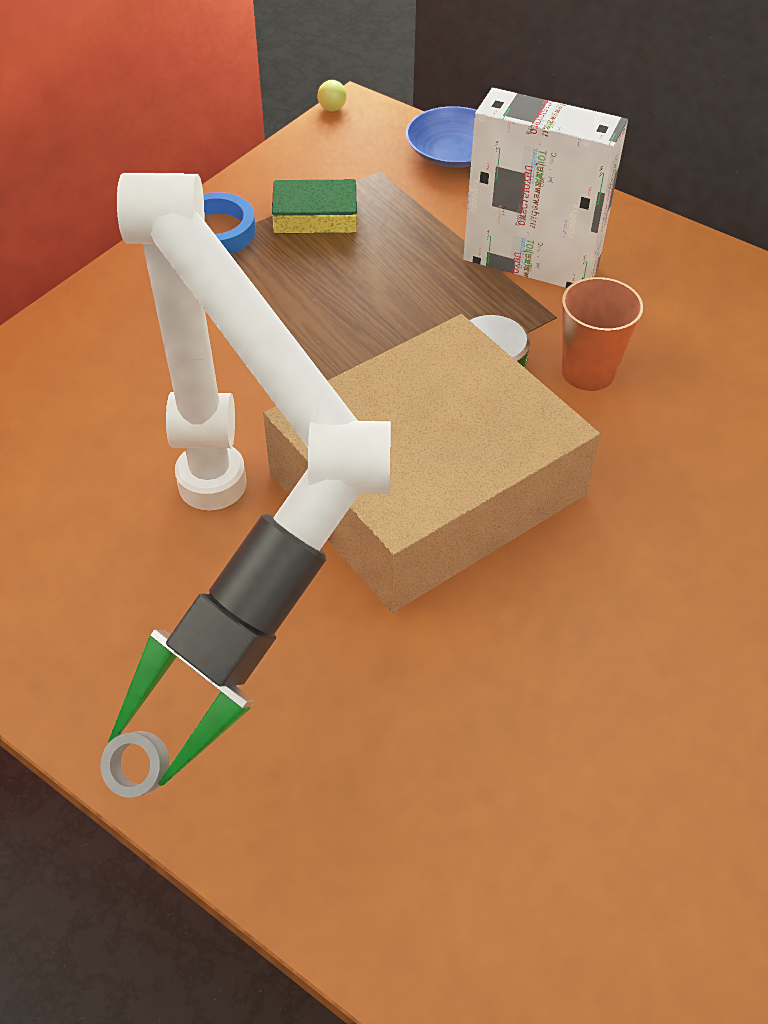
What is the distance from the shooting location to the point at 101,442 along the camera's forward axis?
120.7 centimetres

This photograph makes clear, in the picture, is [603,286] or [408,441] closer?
[408,441]

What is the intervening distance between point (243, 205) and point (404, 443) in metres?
0.53

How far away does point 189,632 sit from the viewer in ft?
2.62

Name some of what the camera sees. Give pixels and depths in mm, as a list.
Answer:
- ball [332,95]: 1591 mm

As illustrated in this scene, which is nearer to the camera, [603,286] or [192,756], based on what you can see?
[192,756]

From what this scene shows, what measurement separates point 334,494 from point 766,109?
3.446ft

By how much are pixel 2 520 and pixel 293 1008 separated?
95.1cm

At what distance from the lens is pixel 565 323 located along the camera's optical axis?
1207 mm

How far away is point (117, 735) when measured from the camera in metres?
0.83

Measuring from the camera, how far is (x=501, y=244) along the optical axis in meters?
1.36

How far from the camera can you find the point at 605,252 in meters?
1.42

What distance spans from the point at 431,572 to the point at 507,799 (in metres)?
0.23

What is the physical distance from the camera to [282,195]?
143.3 cm

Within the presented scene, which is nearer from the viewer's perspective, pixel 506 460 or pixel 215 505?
pixel 506 460

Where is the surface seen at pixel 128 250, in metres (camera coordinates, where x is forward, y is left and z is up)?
(1.416, 0.329, 0.337)

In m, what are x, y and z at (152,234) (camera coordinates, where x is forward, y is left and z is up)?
(0.871, 0.183, 0.220)

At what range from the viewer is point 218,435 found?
1068 millimetres
